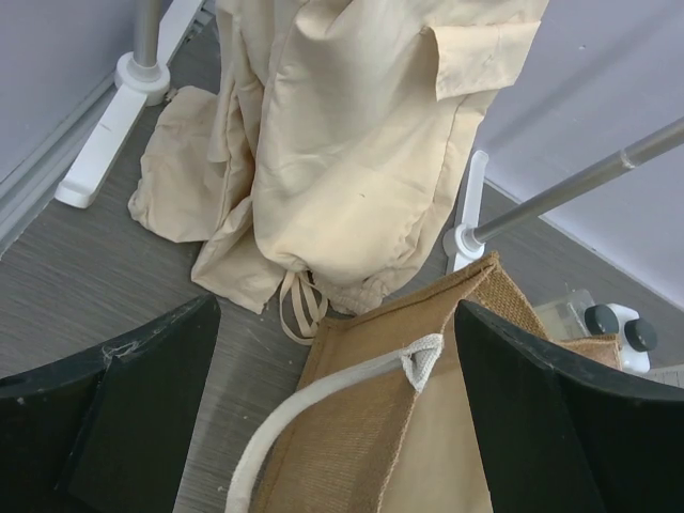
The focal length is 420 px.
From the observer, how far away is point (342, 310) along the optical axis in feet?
1.624

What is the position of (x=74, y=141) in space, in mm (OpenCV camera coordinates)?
(-289, -126, 446)

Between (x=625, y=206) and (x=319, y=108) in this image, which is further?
(x=625, y=206)

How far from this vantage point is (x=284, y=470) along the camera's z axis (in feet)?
1.185

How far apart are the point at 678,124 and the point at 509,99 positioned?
268 mm

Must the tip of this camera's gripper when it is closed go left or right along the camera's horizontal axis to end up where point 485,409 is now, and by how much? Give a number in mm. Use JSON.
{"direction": "right", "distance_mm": 44}

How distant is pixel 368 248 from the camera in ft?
1.392

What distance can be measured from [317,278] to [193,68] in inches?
12.94

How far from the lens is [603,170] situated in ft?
1.400

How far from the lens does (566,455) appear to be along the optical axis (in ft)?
0.251

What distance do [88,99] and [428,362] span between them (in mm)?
483

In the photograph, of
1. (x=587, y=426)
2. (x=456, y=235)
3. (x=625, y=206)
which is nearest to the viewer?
(x=587, y=426)

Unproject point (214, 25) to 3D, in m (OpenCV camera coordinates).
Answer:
(-0.181, -0.331, 0.587)

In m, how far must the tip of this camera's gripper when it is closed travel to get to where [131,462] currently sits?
0.079

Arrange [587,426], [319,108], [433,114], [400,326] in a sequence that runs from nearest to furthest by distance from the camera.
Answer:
[587,426] < [319,108] < [400,326] < [433,114]

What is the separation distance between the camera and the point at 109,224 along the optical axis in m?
0.434

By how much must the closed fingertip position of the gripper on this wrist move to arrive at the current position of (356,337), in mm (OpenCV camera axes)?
(16, 60, 256)

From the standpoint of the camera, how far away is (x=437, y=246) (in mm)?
613

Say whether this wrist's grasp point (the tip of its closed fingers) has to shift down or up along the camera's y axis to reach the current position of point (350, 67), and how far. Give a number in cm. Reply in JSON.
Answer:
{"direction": "up", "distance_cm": 12.2}

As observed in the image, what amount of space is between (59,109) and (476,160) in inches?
22.80

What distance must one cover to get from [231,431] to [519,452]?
369mm

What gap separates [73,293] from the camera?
397 mm

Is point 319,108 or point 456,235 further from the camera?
point 456,235

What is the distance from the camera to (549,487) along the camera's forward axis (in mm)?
83

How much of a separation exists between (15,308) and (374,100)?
1.194ft

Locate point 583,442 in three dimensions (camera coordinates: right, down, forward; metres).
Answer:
(0.042, 0.032, 0.071)
